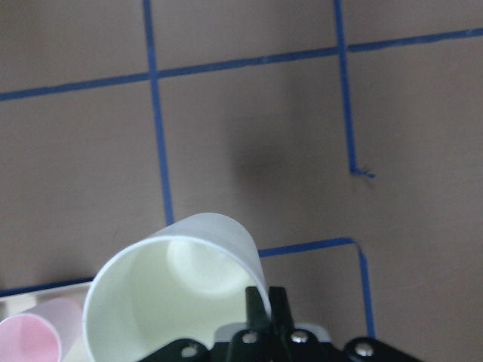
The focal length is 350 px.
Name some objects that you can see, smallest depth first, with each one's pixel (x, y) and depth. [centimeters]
1. pink cup: [46, 332], 42.4 cm
2. white tray: [14, 304], 43.4 cm

